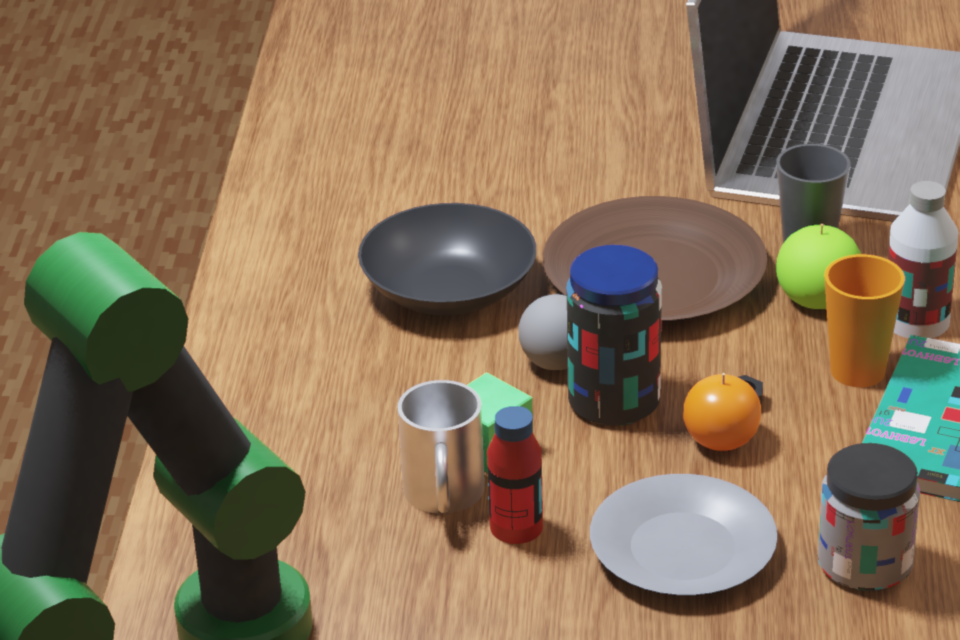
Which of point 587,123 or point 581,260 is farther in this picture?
point 587,123

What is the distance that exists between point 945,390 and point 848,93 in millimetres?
514

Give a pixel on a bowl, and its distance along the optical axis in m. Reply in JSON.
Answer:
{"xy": [447, 257], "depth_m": 2.340}

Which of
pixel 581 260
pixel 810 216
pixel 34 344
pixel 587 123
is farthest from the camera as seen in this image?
pixel 34 344

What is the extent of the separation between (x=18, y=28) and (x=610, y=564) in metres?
2.863

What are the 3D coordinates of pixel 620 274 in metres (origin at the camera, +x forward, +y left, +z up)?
(2.069, -0.117, 0.038)

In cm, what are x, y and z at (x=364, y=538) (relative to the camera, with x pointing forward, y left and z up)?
(201.9, 9.4, -17.7)

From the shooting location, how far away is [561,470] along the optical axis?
2.083m

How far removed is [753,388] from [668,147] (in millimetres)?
425

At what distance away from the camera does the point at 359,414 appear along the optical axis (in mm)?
2154

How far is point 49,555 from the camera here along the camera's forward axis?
1663 millimetres

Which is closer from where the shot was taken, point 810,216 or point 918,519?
point 918,519

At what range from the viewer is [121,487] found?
3.453 meters

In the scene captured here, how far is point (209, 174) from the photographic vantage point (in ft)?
13.524

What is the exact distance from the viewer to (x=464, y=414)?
6.745 ft

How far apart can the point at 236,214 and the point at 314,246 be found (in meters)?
0.100

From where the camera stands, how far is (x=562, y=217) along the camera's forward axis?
240.1 centimetres

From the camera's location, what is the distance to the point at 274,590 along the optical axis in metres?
1.894
